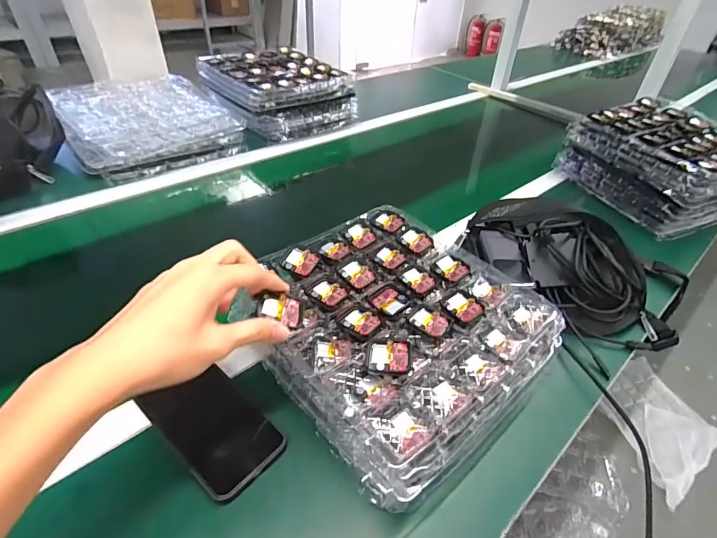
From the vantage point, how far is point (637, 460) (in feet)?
3.527

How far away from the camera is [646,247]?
0.722 metres

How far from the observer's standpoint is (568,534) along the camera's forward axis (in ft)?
3.060

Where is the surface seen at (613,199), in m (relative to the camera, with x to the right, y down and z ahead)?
(0.518, -0.141, 0.785)

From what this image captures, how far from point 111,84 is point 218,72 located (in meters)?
0.232

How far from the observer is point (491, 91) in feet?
4.206

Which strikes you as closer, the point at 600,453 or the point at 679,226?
the point at 679,226

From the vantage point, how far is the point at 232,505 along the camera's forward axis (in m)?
0.372

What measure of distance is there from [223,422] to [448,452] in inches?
8.74

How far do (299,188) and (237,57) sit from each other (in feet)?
1.110

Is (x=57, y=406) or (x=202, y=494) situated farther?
(x=202, y=494)

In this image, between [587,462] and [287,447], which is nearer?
[287,447]

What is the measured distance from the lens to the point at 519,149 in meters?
1.394

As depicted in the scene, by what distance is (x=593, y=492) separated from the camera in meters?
1.029

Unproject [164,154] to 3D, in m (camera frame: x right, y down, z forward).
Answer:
(-0.354, -0.211, 0.781)

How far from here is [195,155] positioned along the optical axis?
0.830 meters

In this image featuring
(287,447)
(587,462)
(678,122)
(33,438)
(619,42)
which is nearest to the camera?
(33,438)

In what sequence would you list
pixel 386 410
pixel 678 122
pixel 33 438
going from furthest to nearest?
1. pixel 678 122
2. pixel 386 410
3. pixel 33 438

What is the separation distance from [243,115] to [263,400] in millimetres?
661

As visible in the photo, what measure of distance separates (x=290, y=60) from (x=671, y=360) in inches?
64.27

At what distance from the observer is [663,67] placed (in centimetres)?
97.4

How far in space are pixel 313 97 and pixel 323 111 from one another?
5.1cm

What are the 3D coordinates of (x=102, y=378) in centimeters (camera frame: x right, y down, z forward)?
(-15.4, 6.6, 26.0)
